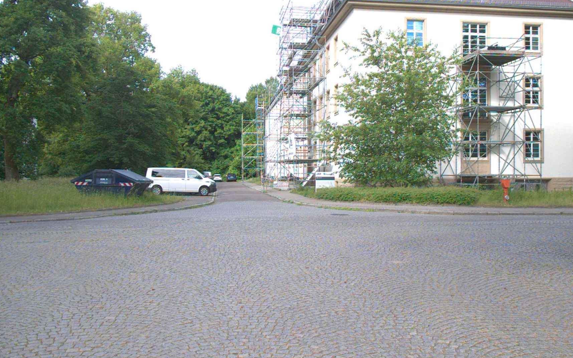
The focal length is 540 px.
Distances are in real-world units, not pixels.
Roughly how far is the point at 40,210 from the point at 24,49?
19715 millimetres

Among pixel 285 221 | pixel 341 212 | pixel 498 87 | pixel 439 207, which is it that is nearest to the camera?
pixel 285 221

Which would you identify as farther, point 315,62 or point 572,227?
point 315,62

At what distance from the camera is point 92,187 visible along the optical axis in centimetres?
2661

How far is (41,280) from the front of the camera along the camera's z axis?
8.19 m

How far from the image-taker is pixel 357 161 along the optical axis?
30.9 meters

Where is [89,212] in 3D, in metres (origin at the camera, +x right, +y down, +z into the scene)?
(-8.31, 1.35, 23.08)

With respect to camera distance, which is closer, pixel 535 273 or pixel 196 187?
pixel 535 273

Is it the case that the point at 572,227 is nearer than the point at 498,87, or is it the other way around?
the point at 572,227

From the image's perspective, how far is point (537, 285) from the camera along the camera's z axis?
750 cm

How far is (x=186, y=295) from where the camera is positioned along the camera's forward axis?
7.05 metres

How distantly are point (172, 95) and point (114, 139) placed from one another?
19.7m

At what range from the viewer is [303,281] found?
7.79m

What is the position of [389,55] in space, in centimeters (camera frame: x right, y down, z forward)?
(569, -653, 2967)

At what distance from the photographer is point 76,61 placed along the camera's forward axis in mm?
38967

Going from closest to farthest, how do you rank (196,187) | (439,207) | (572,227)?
(572,227) < (439,207) < (196,187)

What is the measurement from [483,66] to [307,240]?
2781cm

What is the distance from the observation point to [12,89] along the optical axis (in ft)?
127

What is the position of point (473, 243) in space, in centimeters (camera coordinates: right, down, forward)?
(410, 135, 1168)

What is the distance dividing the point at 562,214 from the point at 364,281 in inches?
590

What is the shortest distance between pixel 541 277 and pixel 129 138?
168 ft

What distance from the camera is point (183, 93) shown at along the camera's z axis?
67.1 meters

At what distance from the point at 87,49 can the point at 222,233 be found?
102 ft
